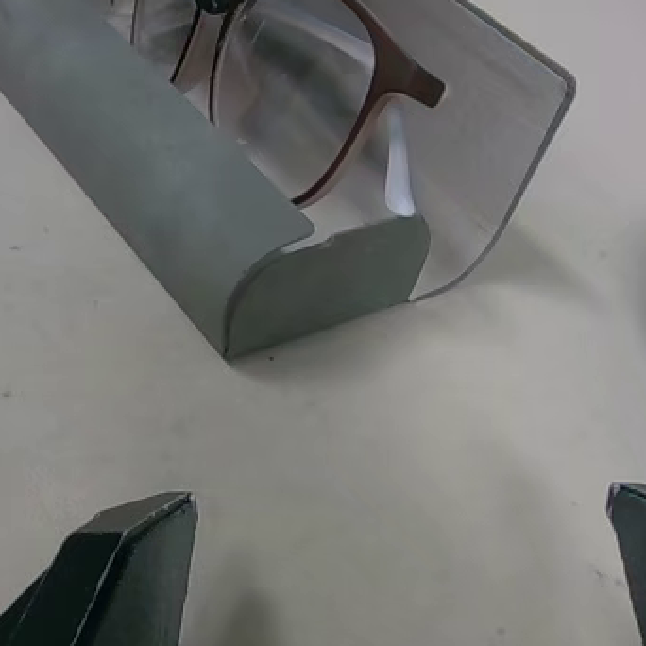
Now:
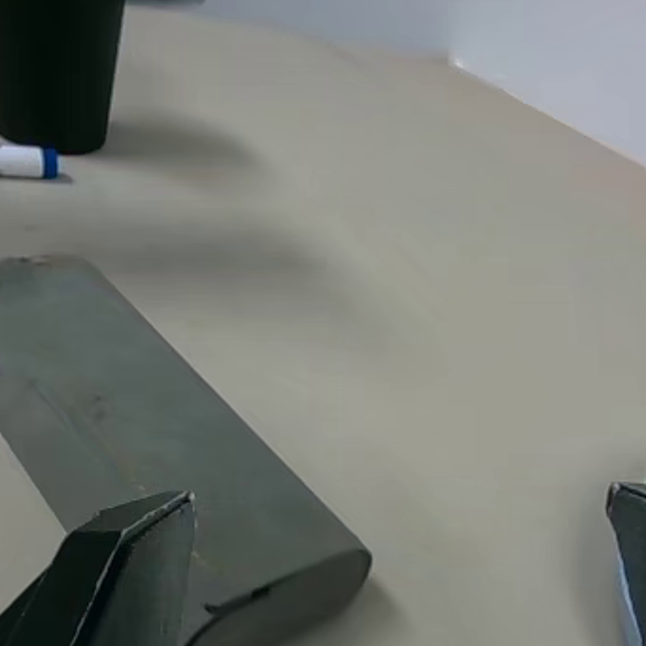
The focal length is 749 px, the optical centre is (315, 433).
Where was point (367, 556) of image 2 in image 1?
[432, 232]
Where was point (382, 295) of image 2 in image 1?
hidden
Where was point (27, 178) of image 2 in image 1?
out of view
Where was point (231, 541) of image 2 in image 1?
[283, 189]
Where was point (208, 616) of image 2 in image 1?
[260, 256]
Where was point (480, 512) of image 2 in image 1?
[545, 232]
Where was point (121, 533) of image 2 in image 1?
on the gripper
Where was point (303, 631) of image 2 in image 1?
[355, 319]
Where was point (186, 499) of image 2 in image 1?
on the gripper
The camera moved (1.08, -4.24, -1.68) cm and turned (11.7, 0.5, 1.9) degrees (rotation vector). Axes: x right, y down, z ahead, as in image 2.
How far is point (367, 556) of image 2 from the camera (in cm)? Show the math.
Match in image 1: (432, 232)
Lens distortion: small
Without the rotation = (432, 232) rotated by (-11.7, -0.5, -1.9) degrees = (418, 386)
Disparity in y = 386 - 556 = -170 px
Pixels from centre = 386 - 433 = -47 px
Depth = (focal length * move down - pixels from centre * move ahead) / disparity = (749 * (-4.24) - (-47) * (-1.68)) / (-170) = (-3175.76 - 78.96) / (-170) = -3254.72 / (-170) = 19.1 cm
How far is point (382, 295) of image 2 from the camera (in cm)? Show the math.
Match in image 1: hidden, so can't triangulate
Estimated depth: about 35.9 cm
